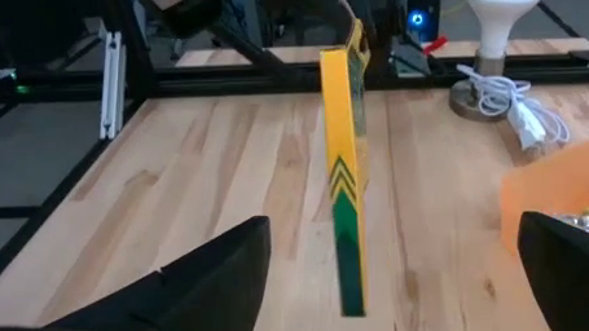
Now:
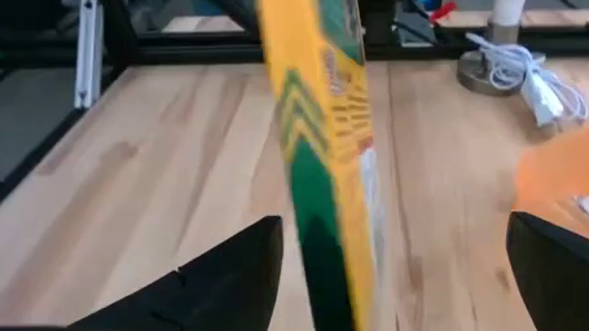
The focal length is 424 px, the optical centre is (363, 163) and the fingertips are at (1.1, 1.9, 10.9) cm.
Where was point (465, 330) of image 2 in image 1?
out of view
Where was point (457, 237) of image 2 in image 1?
[449, 253]
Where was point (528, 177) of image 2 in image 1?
[511, 197]
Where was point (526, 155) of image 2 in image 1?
[509, 177]
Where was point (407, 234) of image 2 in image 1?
[404, 252]
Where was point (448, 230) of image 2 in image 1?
[441, 247]
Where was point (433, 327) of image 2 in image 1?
out of view
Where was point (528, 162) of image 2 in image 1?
[511, 183]
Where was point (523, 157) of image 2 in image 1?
[506, 179]
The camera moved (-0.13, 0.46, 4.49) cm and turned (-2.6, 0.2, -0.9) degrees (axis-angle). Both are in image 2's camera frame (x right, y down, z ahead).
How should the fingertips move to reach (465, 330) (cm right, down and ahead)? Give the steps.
In image 1: out of view, so can't triangulate
Depth ≈ 28.9 cm
Right of the camera = (x - centre x) · depth / focal length = (465 - 363) · 28.9 / 424 = 7.0 cm
Down from the camera = (y - centre y) · depth / focal length = (330 - 163) · 28.9 / 424 = 11.4 cm
From the fingertips = (right, down, depth) - fingertips = (7.0, 11.4, 28.9) - (1.1, 1.9, 10.9) = (5.9, 9.5, 18.0) cm
Between the fingers? no
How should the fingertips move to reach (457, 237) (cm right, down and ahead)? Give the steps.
In image 1: (449, 253)
Lens distortion: small
With the camera's turn undone = (449, 253) rotated by (2.6, -0.2, 0.9) degrees = (445, 234)
Shift in x = 445 - 457 = -12 px
Pixels from centre = 445 - 363 = 82 px
Depth = (focal length · move right - pixels from centre · move ahead) / shift = (424 · (-0.13) - 82 · 4.49) / (-12) = (-55.12 - 368.18) / (-12) = -423.3 / (-12) = 35.3 cm
Right of the camera = (x - centre x) · depth / focal length = (457 - 363) · 35.3 / 424 = 7.8 cm
Down from the camera = (y - centre y) · depth / focal length = (237 - 163) · 35.3 / 424 = 6.2 cm
From the fingertips = (right, down, depth) - fingertips = (7.8, 6.2, 35.3) - (1.1, 1.9, 10.9) = (6.7, 4.3, 24.4) cm
Between the fingers? no
